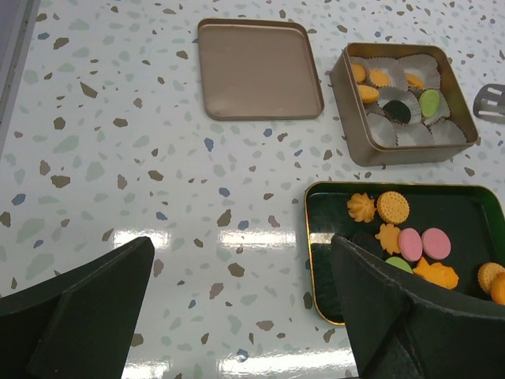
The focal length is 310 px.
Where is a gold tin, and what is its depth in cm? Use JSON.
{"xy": [365, 151], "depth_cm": 43.5}
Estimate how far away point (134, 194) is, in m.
0.388
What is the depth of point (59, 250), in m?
0.351
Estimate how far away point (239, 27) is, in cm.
51.0
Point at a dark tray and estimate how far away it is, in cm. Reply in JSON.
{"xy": [467, 212], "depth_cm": 47.0}
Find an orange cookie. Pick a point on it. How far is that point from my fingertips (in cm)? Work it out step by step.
Where the fingertips would meet: at (240, 243), depth ≈ 14.8 cm
Orange cookie: at (388, 236), depth ≈ 41.4 cm
Ahead = object depth − fingertip depth = 41.4 − 14.8 = 26.6 cm
Right of the fingertips ≈ 18.5 cm
Down from the fingertips ≈ 3.6 cm
Total distance = √(ahead² + right² + down²) = √(26.6² + 18.5² + 3.6²) = 32.6 cm
